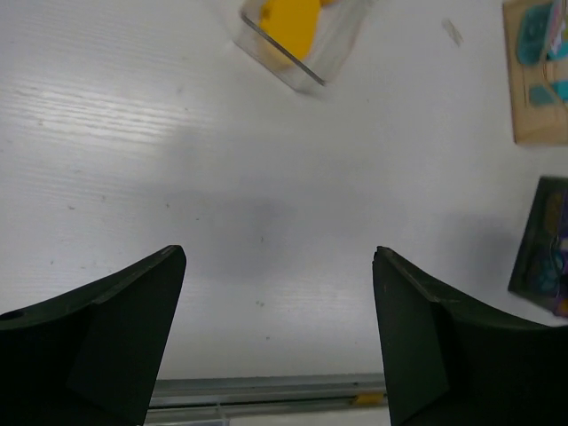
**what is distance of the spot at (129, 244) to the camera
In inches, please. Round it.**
12in

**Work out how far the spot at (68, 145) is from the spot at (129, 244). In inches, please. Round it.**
4in

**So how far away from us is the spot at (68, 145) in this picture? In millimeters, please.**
275mm

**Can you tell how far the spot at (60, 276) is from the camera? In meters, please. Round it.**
0.29m

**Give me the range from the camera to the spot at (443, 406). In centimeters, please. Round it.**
7cm

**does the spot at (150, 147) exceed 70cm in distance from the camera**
no

